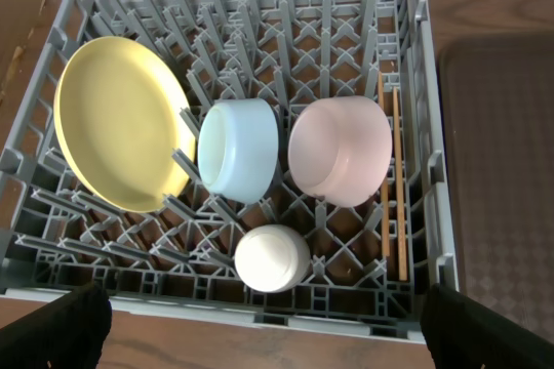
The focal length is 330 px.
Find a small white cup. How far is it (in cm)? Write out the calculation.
Position in the image: (274, 259)
Edge pixels: (271, 224), (271, 292)
Size in pixels = 292 − 224 = 68 px
True size ≈ 5.8 cm
Depth = focal length × true size ÷ size in pixels = 330 × 5.8 ÷ 68 = 28.1 cm
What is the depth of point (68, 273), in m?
0.419
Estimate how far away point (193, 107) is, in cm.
46.1
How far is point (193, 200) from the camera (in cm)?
41.9
